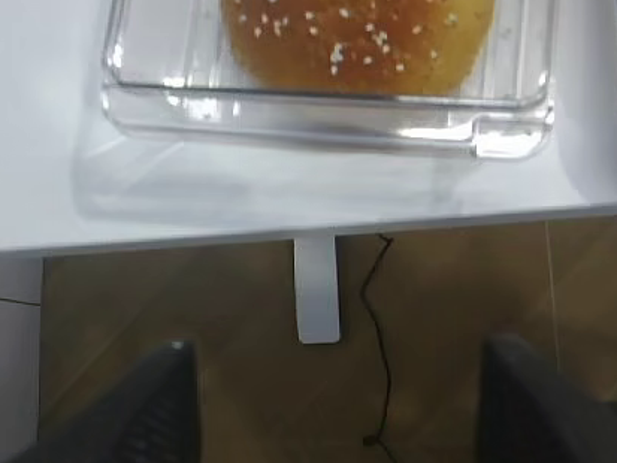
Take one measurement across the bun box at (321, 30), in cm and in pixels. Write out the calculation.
True size ≈ 16.6 cm
Edge pixels: (109, 18), (551, 44)
Size in pixels = √((551 - 109)² + (44 - 18)²) = 443 px
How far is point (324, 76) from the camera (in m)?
0.234
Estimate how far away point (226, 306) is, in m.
1.147
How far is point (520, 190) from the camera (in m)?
0.248
